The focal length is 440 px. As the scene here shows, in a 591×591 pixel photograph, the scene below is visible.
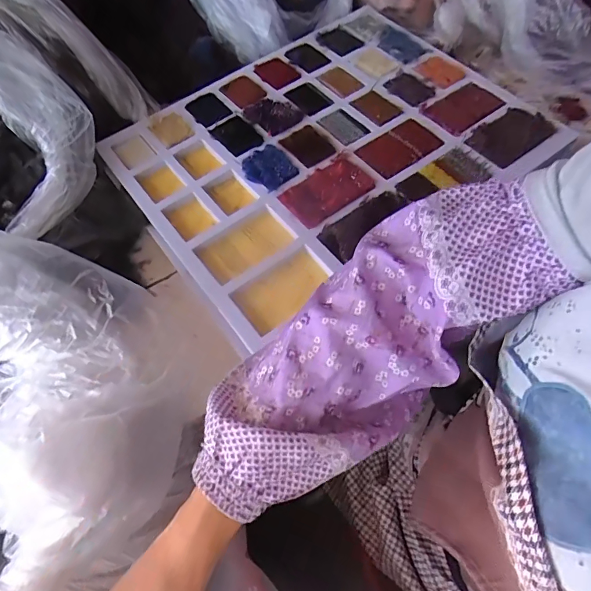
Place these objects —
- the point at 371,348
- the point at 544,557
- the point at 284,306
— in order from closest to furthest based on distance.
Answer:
1. the point at 544,557
2. the point at 371,348
3. the point at 284,306

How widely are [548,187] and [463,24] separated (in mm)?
485

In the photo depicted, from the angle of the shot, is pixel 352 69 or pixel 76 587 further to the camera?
pixel 352 69

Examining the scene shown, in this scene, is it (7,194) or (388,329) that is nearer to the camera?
(388,329)

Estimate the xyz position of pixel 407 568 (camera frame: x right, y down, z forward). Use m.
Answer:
(0.112, 0.272, 0.437)

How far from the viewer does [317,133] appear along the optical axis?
0.50 m

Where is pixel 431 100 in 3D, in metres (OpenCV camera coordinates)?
(0.165, -0.237, 0.530)

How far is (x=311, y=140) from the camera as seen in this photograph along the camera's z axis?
49.5 cm

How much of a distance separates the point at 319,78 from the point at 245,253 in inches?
10.82

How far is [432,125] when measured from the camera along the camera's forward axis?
0.50 metres

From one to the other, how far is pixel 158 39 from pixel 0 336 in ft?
1.93

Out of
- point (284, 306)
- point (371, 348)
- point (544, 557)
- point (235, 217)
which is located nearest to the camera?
point (544, 557)

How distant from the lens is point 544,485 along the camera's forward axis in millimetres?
219

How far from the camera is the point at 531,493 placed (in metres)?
0.22

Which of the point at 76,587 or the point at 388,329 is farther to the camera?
the point at 76,587

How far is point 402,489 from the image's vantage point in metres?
0.46

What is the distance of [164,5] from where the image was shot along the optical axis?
26.33 inches

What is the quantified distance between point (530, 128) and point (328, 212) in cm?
25.1

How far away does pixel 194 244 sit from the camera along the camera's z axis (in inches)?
17.23

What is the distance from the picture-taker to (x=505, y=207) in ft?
0.79

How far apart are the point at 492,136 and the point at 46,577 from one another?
0.55 m

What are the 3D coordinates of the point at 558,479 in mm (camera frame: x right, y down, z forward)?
(130, 91, 217)

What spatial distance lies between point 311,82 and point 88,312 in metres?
0.40
